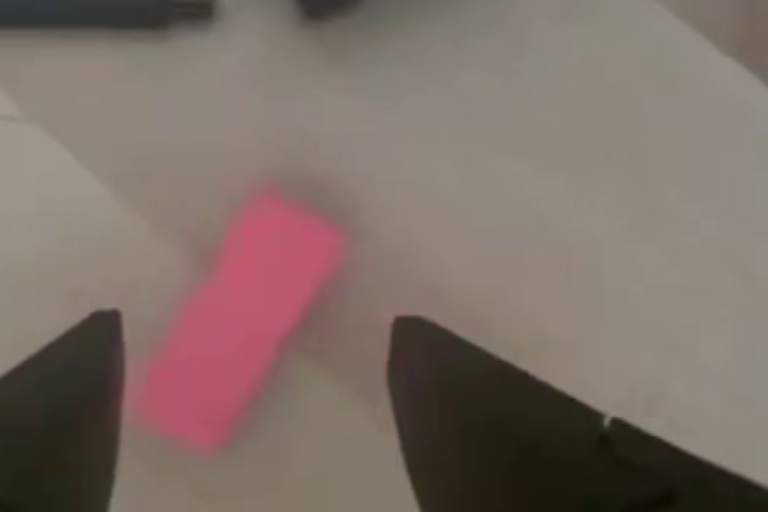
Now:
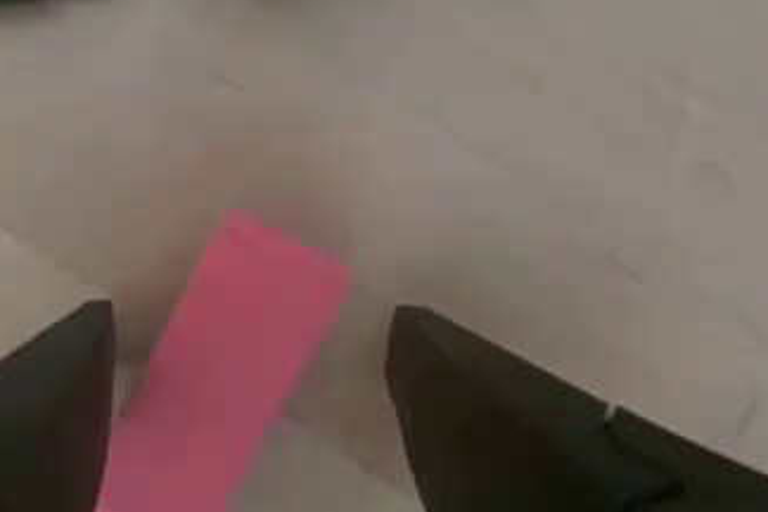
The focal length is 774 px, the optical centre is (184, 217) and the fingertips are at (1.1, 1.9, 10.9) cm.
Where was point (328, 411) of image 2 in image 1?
[323, 352]
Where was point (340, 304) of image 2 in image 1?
[337, 264]
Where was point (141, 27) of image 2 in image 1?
[234, 56]
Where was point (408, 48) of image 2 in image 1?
[425, 92]
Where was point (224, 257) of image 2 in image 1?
[252, 221]
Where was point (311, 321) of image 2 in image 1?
[322, 275]
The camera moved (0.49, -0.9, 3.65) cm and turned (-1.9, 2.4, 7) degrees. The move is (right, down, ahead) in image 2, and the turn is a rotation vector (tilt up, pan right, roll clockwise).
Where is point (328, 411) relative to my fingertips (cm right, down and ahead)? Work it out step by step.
Match in image 1: (323, 352)
Lens distortion: small
Corrected for the turn = (323, 352) rotated by (1.9, -2.4, -7) degrees = (303, 309)
Shift in y = 309 - 411 = -102 px
Pixels from centre = 309 - 217 = 92 px
Depth = (focal length * move down - pixels from centre * move ahead) / shift = (774 * (-0.9) - 92 * 3.65) / (-102) = (-696.6 - 335.8) / (-102) = -1032.4 / (-102) = 10.1 cm
Right of the camera = (x - centre x) * depth / focal length = (328 - 184) * 10.1 / 774 = 1.9 cm
Down from the camera = (y - centre y) * depth / focal length = (411 - 217) * 10.1 / 774 = 2.5 cm
Offset = (right, down, depth) - fingertips = (1.9, 2.5, 10.1) - (1.1, 1.9, 10.9) = (0.8, 0.6, -0.8) cm
Would closing now pinch that exact spot? yes
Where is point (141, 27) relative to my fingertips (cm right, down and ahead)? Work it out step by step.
Match in image 1: (234, 56)
Lens distortion: small
Corrected for the turn = (234, 56) rotated by (1.9, -2.4, -7) degrees = (180, 26)
Shift in x = 180 - 141 = 39 px
Pixels from centre = 180 - 184 = -4 px
Depth = (focal length * move right - pixels from centre * move ahead) / shift = (774 * 0.49 - (-4) * 3.65) / 39 = (379.26 - (-14.6)) / 39 = 393.86 / 39 = 10.1 cm
Right of the camera = (x - centre x) * depth / focal length = (141 - 184) * 10.1 / 774 = -0.6 cm
Down from the camera = (y - centre y) * depth / focal length = (27 - 217) * 10.1 / 774 = -2.5 cm
Offset = (right, down, depth) - fingertips = (-0.6, -2.5, 10.1) - (1.1, 1.9, 10.9) = (-1.7, -4.4, -0.8) cm
Would closing now pinch that exact spot? no
